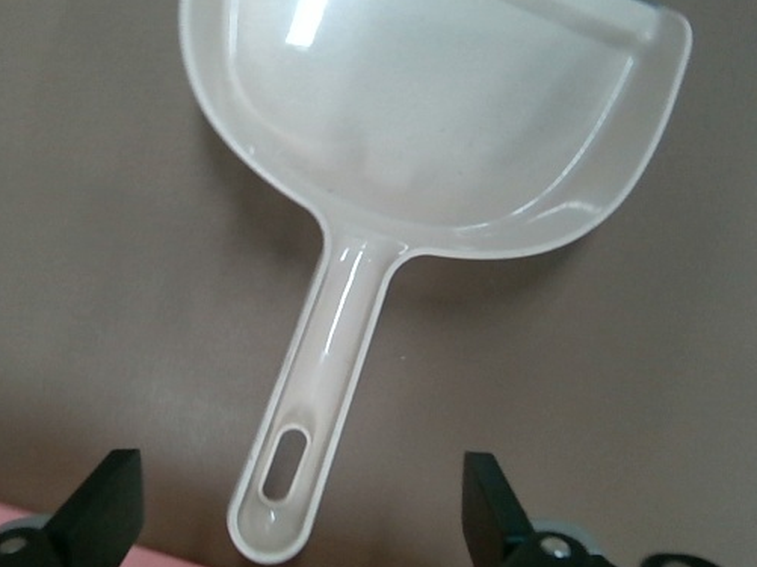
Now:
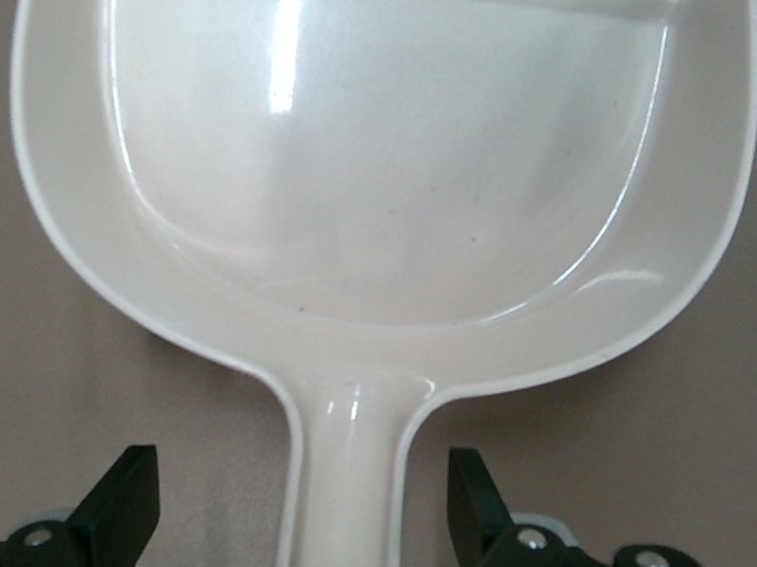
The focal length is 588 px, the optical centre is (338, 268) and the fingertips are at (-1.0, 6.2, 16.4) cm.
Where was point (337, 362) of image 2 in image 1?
[355, 224]
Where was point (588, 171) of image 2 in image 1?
[550, 147]
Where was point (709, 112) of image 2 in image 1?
[637, 125]
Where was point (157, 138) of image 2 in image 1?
[258, 43]
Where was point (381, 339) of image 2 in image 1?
[383, 226]
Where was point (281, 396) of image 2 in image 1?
[320, 233]
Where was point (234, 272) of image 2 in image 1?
[290, 153]
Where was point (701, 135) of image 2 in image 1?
[628, 139]
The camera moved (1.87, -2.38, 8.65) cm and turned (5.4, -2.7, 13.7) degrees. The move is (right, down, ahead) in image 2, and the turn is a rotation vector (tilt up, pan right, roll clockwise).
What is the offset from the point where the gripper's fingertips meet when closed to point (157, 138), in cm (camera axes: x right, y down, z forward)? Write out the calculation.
Match in image 1: (258, 43)
Lens distortion: small
Corrected for the turn = (258, 43) rotated by (-5.4, 2.7, -13.7) degrees = (245, 126)
Parallax in x = 245 - 157 = 88 px
Pixels from centre = 245 - 338 = -93 px
Depth = (focal length * move right - pixels from centre * move ahead) / parallax = (588 * 1.87 - (-93) * 8.65) / 88 = (1099.56 - (-804.45)) / 88 = 1904.01 / 88 = 21.6 cm
Right of the camera = (x - centre x) * depth / focal length = (157 - 338) * 21.6 / 588 = -6.6 cm
Down from the camera = (y - centre y) * depth / focal length = (138 - 268) * 21.6 / 588 = -4.8 cm
Offset = (right, down, depth) - fingertips = (-6.6, -4.8, 21.6) - (-1.0, 6.2, 16.4) = (-5.6, -11.0, 5.2) cm
Between the fingers? no
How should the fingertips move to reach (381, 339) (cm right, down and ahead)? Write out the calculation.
Match in image 1: (383, 226)
Lens distortion: small
Corrected for the turn = (383, 226) rotated by (-5.4, 2.7, -13.7) degrees = (406, 268)
Parallax in y = 268 - 339 = -71 px
Pixels from centre = 268 - 268 = 0 px
Depth = (focal length * move down - pixels from centre * move ahead) / parallax = (588 * (-2.38) - 0 * 8.65) / (-71) = (-1399.44 - 0) / (-71) = -1399.44 / (-71) = 19.7 cm
Right of the camera = (x - centre x) * depth / focal length = (381 - 338) * 19.7 / 588 = 1.4 cm
Down from the camera = (y - centre y) * depth / focal length = (339 - 268) * 19.7 / 588 = 2.4 cm
Offset = (right, down, depth) - fingertips = (1.4, 2.4, 19.7) - (-1.0, 6.2, 16.4) = (2.4, -3.8, 3.3) cm
Between the fingers? no
